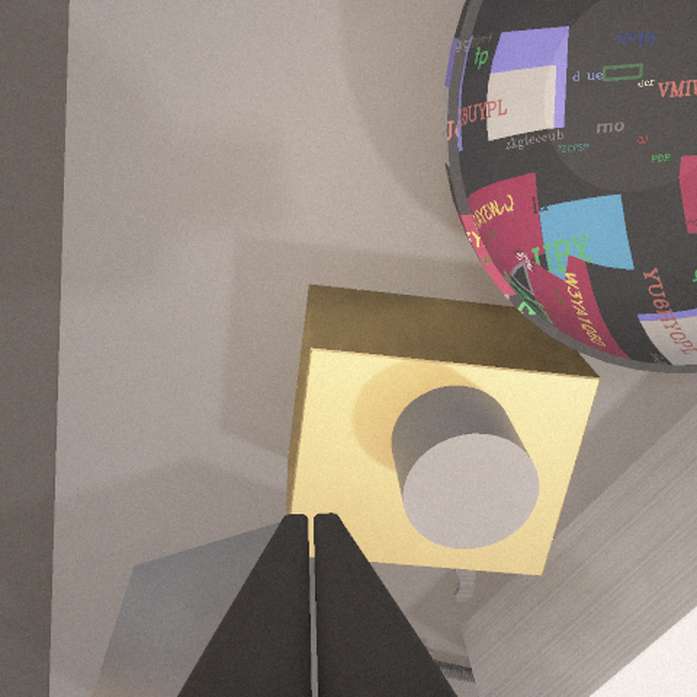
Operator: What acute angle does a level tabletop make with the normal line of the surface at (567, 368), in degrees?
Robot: 1°
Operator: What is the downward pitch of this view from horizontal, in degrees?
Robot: 67°
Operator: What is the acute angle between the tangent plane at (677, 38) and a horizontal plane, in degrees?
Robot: 0°
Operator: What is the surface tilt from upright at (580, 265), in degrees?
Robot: 42°
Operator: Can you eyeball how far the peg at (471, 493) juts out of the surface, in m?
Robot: 0.03 meters
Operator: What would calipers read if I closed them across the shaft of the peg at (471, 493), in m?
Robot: 0.03 meters
